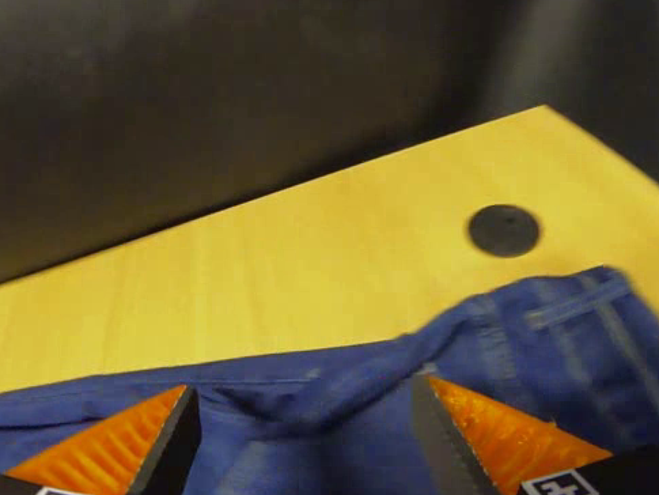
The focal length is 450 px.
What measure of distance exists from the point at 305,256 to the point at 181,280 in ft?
0.332

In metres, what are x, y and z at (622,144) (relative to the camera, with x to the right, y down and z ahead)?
(0.391, -0.140, 0.469)

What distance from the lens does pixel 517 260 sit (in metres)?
0.290

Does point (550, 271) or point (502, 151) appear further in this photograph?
point (502, 151)

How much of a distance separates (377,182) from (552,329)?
0.718 feet

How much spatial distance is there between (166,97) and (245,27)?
0.089 meters

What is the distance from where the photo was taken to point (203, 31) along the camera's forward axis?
0.284 metres

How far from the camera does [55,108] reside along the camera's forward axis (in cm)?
28.2

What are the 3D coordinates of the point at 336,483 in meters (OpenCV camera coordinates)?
(0.006, 0.134, 0.189)

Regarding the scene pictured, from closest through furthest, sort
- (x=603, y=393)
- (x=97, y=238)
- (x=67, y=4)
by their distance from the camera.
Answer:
(x=603, y=393) → (x=67, y=4) → (x=97, y=238)

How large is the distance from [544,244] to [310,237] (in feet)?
0.587

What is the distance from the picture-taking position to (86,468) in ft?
0.273

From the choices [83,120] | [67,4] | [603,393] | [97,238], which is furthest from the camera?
[97,238]

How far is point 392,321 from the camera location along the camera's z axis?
0.273m

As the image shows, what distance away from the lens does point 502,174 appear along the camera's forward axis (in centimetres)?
35.5

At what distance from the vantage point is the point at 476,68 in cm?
38.9

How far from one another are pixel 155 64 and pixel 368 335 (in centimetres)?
27.1

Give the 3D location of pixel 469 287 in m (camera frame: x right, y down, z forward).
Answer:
(0.094, 0.032, 0.283)

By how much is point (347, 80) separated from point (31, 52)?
0.268 meters

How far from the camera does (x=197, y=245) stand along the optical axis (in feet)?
1.181

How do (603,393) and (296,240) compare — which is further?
(296,240)

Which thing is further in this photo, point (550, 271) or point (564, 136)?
point (564, 136)

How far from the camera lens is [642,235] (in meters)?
0.268
